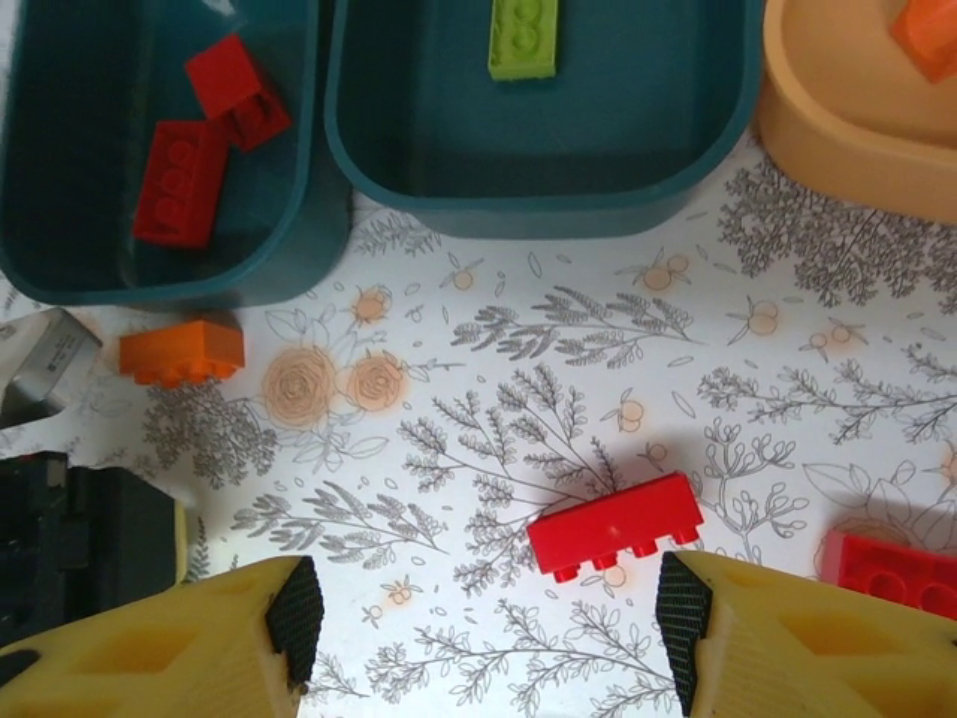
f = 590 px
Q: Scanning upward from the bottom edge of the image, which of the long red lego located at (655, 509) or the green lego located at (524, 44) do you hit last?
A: the green lego
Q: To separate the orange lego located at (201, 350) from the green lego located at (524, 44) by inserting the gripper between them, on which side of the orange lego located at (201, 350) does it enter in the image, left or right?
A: right
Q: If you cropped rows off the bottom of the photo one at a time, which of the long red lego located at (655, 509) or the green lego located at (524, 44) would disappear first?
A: the long red lego
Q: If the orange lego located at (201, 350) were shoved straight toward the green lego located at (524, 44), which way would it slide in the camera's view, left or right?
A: right
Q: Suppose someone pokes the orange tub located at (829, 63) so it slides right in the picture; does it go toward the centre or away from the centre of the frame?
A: away from the centre
